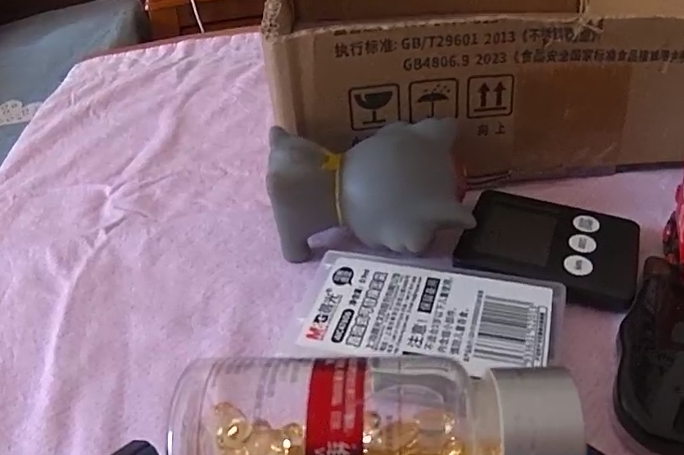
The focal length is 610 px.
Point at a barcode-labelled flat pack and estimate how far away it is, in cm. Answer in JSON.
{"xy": [438, 317], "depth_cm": 19.5}
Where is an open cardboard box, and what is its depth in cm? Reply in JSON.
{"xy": [516, 79], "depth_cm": 23.5}
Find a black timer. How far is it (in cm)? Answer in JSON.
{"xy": [549, 243], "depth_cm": 22.5}
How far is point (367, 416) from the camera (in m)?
0.127
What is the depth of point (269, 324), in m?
0.212
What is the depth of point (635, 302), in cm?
19.6
